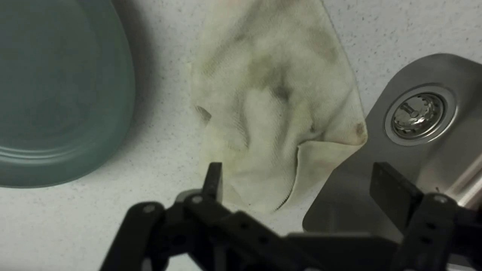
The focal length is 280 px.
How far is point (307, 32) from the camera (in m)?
0.226
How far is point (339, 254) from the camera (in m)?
0.087
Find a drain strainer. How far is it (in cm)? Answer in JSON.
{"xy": [420, 113], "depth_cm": 46.0}
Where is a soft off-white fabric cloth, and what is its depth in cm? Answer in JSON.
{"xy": [276, 98], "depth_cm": 23.1}
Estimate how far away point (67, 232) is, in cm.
34.9
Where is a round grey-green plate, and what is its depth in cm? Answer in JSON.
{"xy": [67, 89], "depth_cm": 24.6}
